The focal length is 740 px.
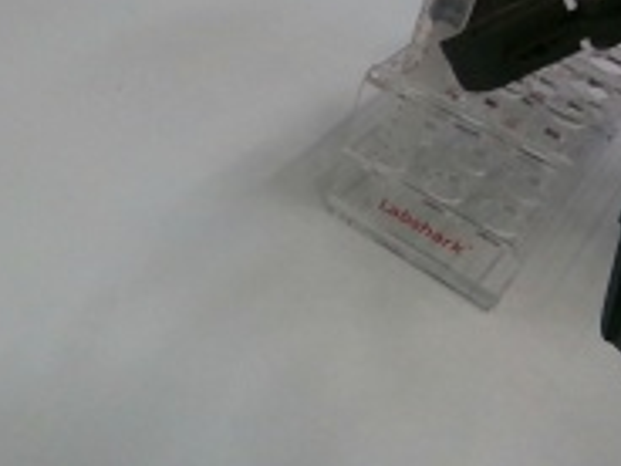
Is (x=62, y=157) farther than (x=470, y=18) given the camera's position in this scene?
Yes

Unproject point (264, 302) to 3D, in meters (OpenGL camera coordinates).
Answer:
(-0.018, -0.026, -0.282)

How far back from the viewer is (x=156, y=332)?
0.261m

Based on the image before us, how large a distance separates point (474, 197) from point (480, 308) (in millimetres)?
47

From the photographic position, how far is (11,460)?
0.216 m

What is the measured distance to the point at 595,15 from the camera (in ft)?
0.764

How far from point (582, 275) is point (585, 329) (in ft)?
0.097

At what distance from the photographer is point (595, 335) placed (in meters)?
0.306

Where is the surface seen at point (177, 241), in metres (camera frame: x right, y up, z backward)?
(-0.054, -0.003, -0.292)

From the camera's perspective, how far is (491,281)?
0.310 m

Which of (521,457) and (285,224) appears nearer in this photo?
(521,457)

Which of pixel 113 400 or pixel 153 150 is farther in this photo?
pixel 153 150

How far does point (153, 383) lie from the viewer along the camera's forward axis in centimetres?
24.6

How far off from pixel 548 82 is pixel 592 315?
0.094 m

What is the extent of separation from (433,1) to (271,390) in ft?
0.469

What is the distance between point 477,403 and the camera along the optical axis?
0.272 meters

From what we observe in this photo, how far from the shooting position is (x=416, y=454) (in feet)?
0.828

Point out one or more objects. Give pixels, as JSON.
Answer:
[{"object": "clear plastic rack", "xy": [487, 163]}]
